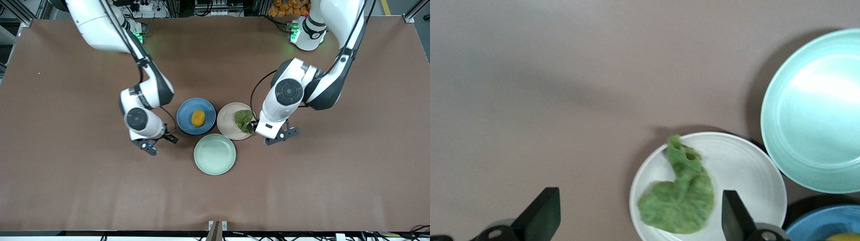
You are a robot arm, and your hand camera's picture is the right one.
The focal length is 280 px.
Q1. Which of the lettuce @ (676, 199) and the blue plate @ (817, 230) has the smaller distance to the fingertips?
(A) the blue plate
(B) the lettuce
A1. (B) the lettuce

